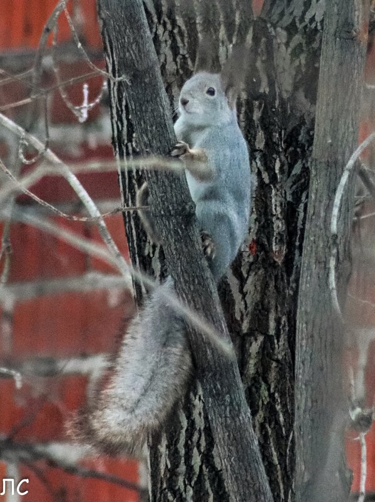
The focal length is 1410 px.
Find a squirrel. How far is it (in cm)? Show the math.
Position in the image: (220, 234)
Edges: (120, 450), (233, 64)
Size in the image = √((233 − 120)² + (450 − 64)²) = 402 px
Real size ≈ 38.0 cm
Depth = focal length × real size ÷ size in the image = 1410 × 38.0 ÷ 402 = 133.3 cm
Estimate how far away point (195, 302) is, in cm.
115.3
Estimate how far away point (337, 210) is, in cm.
116.4
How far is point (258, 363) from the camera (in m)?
1.388
